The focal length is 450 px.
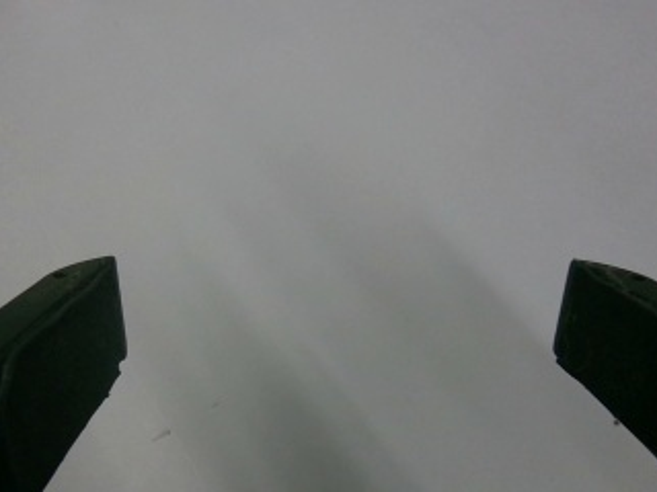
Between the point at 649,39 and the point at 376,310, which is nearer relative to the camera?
the point at 376,310

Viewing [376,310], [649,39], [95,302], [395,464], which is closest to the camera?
[95,302]

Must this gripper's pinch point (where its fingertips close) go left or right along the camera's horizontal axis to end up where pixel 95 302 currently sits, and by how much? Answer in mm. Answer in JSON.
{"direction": "left", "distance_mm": 43}

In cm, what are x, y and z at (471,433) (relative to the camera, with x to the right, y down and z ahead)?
(4.9, 6.4, 15.6)

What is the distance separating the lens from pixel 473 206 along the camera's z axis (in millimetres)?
197

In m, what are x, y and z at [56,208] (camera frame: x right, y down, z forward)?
(-0.112, -0.016, 0.177)

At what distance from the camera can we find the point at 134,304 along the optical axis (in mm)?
163

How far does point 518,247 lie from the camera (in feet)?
0.622

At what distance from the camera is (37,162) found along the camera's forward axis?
18.5 centimetres

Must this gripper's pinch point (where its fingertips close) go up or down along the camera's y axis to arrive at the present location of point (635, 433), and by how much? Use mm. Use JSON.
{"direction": "down", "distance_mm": 25}

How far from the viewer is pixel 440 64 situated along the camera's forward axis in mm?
233

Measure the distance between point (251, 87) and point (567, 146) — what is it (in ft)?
0.502

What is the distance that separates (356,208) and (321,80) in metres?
0.074

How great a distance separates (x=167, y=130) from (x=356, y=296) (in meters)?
0.114

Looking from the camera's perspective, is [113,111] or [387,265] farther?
[113,111]

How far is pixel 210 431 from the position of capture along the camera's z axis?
0.147 m

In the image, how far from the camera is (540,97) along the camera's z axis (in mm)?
229

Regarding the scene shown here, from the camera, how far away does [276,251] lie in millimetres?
178

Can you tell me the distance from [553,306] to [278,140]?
13.4cm

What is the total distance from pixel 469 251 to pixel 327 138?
8.0 cm

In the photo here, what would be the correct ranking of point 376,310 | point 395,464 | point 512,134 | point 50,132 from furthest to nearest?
point 512,134
point 50,132
point 376,310
point 395,464

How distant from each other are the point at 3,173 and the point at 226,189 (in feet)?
0.316

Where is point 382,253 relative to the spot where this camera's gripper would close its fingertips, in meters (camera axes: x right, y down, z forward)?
(0.020, -0.003, 0.070)

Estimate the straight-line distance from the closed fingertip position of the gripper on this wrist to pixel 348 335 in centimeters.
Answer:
6.0

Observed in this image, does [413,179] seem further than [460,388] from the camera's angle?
Yes

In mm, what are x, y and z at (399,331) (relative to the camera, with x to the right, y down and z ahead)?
(26, 32, 169)

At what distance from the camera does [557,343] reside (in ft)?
0.309
